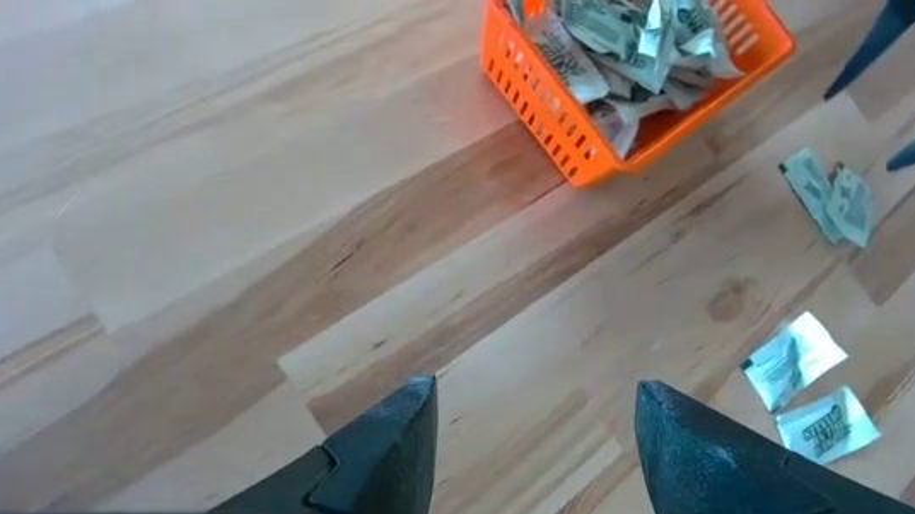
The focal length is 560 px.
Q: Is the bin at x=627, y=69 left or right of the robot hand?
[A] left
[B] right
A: B
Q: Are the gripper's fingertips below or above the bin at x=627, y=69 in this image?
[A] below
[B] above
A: A
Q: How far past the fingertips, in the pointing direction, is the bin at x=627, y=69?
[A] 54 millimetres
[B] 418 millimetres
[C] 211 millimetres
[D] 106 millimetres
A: C
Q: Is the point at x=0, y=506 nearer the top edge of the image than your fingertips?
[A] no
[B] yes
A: A
